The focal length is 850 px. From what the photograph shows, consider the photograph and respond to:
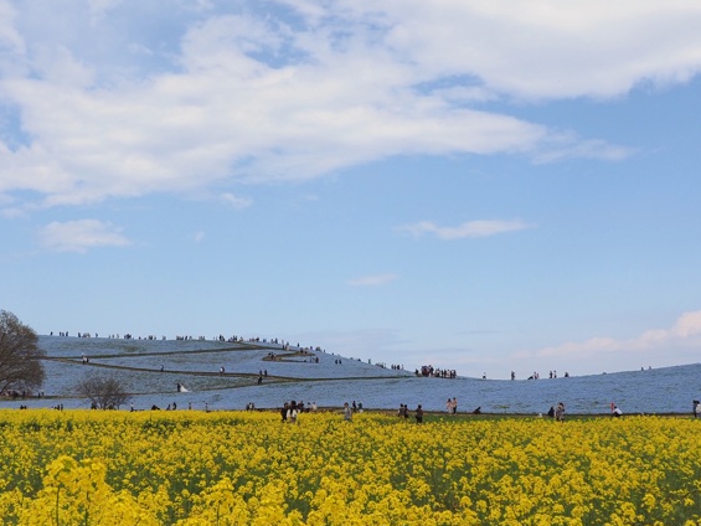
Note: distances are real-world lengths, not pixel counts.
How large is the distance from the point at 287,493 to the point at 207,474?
3.86 metres

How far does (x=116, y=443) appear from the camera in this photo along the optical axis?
84.4ft

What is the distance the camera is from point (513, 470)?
68.3ft

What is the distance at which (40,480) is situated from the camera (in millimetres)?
19913

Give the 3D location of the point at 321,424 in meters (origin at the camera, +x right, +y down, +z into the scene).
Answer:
(-1.15, 6.45, 33.56)

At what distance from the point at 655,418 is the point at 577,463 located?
17.1m

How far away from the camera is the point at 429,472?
2106 cm

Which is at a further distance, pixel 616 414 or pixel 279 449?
pixel 616 414

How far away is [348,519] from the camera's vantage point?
8.40 meters

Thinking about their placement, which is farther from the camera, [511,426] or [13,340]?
[13,340]

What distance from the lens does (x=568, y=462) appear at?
21085 mm

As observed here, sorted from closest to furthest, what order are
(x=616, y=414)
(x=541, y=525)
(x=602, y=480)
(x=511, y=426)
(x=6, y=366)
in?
(x=541, y=525)
(x=602, y=480)
(x=511, y=426)
(x=616, y=414)
(x=6, y=366)

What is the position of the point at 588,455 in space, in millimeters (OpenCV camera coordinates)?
(6045, 4943, 21925)

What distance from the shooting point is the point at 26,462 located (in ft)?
69.7

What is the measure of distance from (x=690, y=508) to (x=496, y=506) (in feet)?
15.0

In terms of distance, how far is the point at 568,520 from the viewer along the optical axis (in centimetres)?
1278

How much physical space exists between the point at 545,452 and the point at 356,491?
9.76 m

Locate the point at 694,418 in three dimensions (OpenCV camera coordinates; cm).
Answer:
(1660, 761, 4209)

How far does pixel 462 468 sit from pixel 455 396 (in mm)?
49620

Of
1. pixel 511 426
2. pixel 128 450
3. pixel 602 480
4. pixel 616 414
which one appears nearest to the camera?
pixel 602 480

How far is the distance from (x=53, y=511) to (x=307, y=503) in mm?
10050

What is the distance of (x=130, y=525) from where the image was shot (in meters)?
7.33

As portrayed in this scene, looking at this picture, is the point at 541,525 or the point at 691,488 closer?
the point at 541,525
